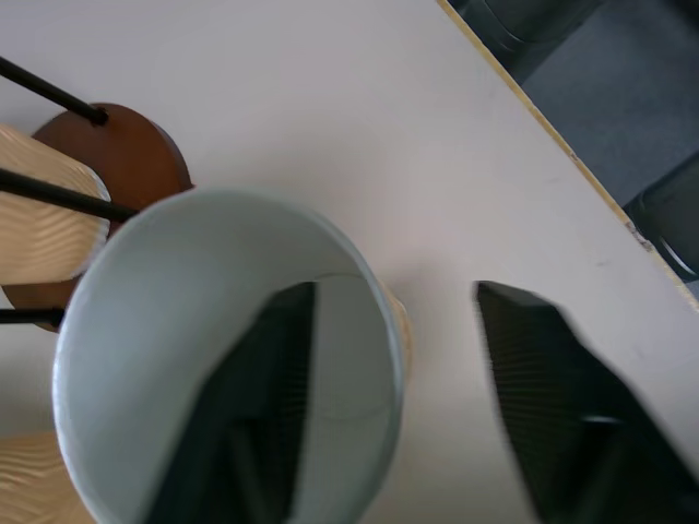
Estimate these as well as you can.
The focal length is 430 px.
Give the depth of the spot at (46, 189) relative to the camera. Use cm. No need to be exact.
12 centimetres.

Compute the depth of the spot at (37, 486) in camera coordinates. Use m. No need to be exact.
0.14 metres.

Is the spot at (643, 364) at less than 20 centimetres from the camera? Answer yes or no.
Yes.

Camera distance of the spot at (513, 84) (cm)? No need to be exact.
16 centimetres.

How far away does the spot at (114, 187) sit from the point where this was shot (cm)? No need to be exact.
19 centimetres.

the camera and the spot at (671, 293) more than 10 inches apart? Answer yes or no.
No.

